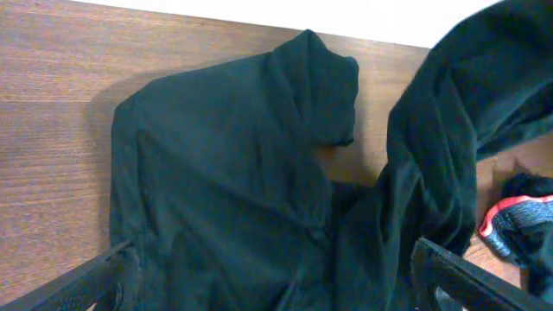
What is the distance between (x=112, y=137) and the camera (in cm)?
26.6

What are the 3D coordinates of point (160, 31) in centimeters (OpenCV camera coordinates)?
(-15.3, -16.3, 36.4)

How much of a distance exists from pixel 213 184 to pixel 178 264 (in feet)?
0.260

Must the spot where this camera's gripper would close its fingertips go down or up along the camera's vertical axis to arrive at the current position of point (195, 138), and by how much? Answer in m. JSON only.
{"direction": "up", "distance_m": 0.052}

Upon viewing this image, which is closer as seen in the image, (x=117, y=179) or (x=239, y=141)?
(x=117, y=179)

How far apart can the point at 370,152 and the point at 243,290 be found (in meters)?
0.268

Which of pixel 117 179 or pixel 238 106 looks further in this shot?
pixel 238 106

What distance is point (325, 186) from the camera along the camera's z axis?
33.5 cm

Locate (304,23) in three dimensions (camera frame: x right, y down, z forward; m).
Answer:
(0.046, -0.224, 0.472)

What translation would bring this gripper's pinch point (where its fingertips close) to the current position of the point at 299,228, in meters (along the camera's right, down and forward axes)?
(0.024, 0.043, 0.204)

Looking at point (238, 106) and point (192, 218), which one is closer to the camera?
point (192, 218)

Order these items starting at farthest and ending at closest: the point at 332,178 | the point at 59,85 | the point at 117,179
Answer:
the point at 332,178 → the point at 59,85 → the point at 117,179

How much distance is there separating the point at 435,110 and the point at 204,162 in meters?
0.231

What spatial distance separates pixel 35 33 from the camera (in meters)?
0.299

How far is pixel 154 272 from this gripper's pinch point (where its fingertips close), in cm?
18.4

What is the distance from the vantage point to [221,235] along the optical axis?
26.2 cm

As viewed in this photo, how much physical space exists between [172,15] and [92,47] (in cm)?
11.8

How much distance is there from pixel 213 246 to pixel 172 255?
0.036 metres

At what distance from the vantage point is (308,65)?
1.280ft

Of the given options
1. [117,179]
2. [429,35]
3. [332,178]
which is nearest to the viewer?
[117,179]

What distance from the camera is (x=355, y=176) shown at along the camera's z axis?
1.263 ft

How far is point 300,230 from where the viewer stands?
299 mm

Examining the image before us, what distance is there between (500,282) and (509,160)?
25.26 inches

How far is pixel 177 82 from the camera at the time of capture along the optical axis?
30.5 centimetres

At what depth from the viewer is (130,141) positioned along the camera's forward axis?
263 millimetres

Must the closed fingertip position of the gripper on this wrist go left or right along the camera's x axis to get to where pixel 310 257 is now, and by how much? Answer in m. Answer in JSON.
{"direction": "right", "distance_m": 0.036}

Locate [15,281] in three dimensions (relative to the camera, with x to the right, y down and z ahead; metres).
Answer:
(-0.197, 0.094, 0.210)
